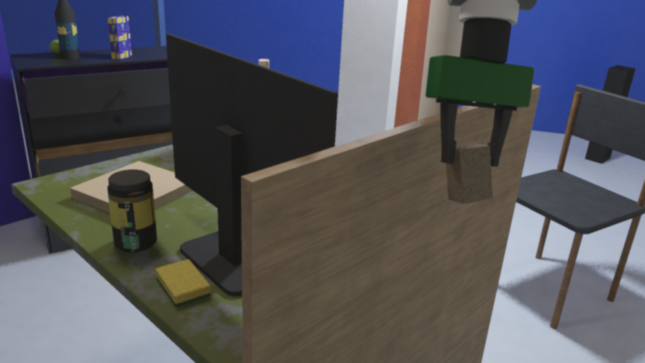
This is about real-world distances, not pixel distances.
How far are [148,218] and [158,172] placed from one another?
1.112 feet

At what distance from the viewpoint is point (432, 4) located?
1126mm

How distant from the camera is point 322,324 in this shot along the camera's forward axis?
837 millimetres

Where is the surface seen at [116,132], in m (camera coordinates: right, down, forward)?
(-0.909, -0.217, 2.447)

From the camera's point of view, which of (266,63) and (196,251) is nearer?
(196,251)

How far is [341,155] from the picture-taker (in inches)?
29.07

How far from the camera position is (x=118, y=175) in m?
1.111

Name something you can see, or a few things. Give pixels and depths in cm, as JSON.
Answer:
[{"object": "jar", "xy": [132, 210], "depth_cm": 109.3}, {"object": "box", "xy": [470, 174], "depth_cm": 77.0}, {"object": "monitor", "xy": [246, 138], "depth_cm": 99.5}, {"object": "sponge", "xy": [183, 282], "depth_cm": 100.7}]

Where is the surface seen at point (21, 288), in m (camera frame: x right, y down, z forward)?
(-1.225, 0.436, 2.264)

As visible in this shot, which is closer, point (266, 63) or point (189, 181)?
point (189, 181)

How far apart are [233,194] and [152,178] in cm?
45.8

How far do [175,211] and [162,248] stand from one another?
0.544ft

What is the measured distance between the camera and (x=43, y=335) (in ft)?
6.619

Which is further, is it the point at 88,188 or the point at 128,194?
the point at 88,188

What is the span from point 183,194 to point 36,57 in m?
1.423

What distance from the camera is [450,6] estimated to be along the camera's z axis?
110.0cm

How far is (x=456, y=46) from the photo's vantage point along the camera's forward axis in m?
1.123

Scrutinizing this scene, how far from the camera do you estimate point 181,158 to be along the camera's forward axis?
122.6cm
